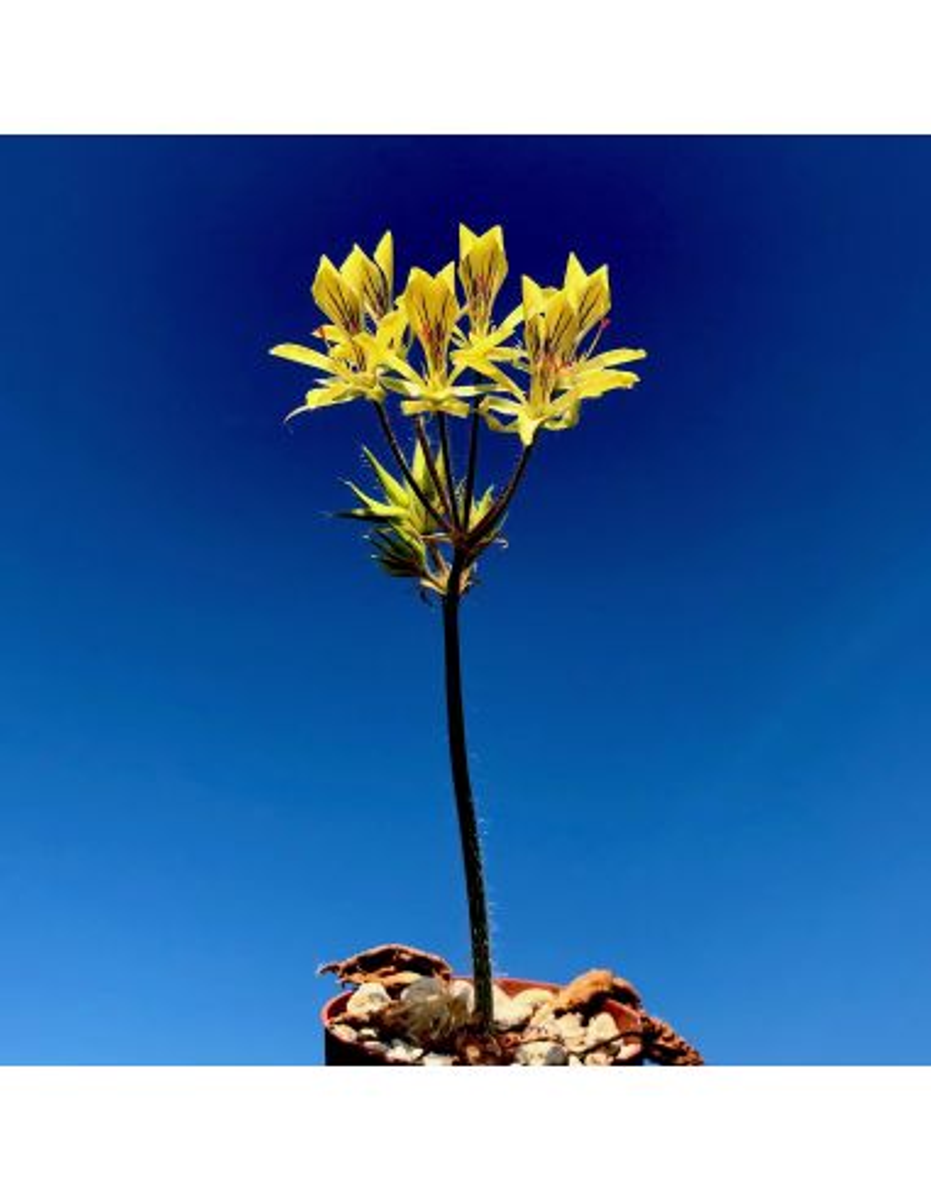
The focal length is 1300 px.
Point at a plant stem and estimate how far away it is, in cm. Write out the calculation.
Pixel: (467, 800)
Edge pixels: (453, 556), (487, 1030)
Size in the image = √((487 - 453)² + (1030 - 556)²) = 475 px
Actual size ≈ 8.8 cm
Distance = focal length × actual size / size in the image = 1300 × 8.8 / 475 = 24.1 cm
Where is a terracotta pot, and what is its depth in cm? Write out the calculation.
Pixel: (372, 1059)
Edge pixels: (323, 1037), (634, 1011)
Size in the image = √((634 - 323)² + (1037 - 1011)²) = 312 px
Actual size ≈ 5.7 cm
Distance = focal length × actual size / size in the image = 1300 × 5.7 / 312 = 23.8 cm
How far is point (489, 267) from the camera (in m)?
0.241
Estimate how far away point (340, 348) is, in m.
0.236
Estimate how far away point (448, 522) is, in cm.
24.5
